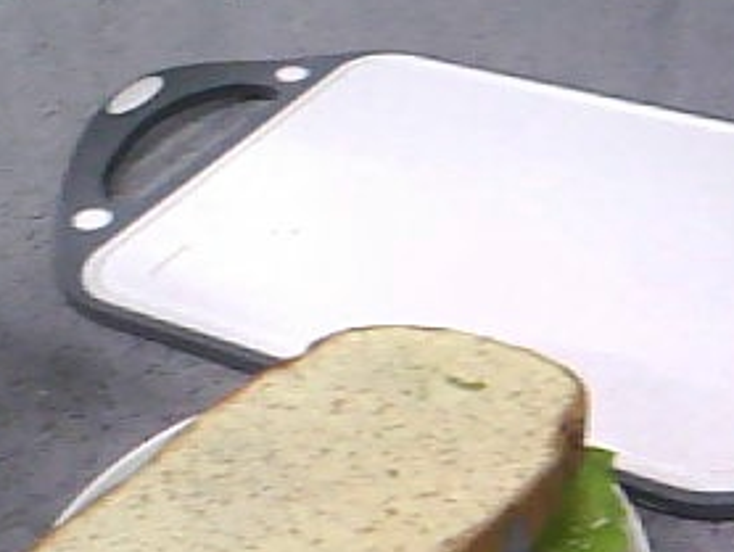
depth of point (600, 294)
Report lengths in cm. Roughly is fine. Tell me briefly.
About 50 cm.

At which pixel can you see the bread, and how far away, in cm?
(304, 489), 35 cm

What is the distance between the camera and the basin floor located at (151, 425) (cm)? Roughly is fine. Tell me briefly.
The camera can't see the basin floor from here.

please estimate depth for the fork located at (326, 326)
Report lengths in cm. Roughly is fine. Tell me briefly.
I don't see any fork in this image.

